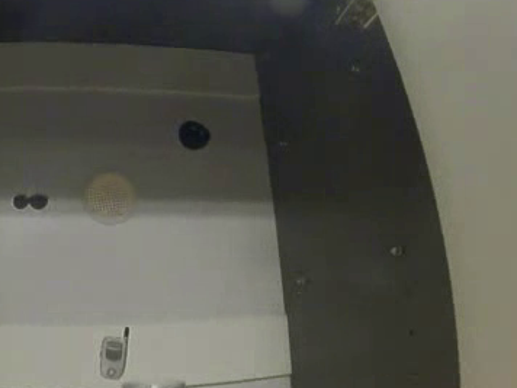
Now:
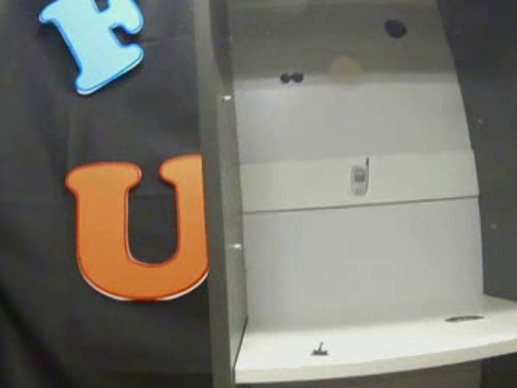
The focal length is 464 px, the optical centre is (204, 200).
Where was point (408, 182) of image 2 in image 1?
[186, 360]
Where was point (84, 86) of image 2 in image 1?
out of view
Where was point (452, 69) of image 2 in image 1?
[268, 196]
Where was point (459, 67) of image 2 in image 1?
[278, 194]
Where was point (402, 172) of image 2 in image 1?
[179, 345]
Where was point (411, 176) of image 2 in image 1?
[191, 351]
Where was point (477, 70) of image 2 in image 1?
[306, 192]
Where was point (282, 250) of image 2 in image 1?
out of view
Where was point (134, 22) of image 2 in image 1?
out of view
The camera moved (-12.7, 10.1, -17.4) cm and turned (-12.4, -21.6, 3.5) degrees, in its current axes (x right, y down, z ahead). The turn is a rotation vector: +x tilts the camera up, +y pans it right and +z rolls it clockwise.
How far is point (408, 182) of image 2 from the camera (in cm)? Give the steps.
Match in image 1: (186, 360)
Lens distortion: too large to triangulate
Depth by eye ≈ 57.5 cm
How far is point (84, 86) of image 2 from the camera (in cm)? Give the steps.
Match in image 1: out of view, so can't triangulate
Depth by eye ≈ 87.1 cm
